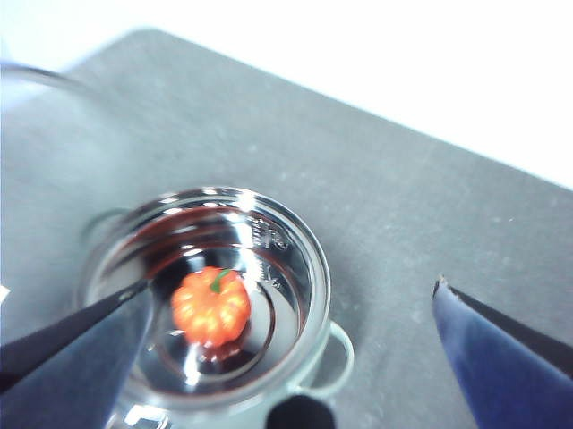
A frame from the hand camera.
In the photo, the pumpkin at (210, 307) is found to the left of the gripper.
In the gripper's camera frame, the direction toward the pumpkin at (210, 307) is down.
The pot at (295, 269) is located twelve inches from the end effector's fingertips.
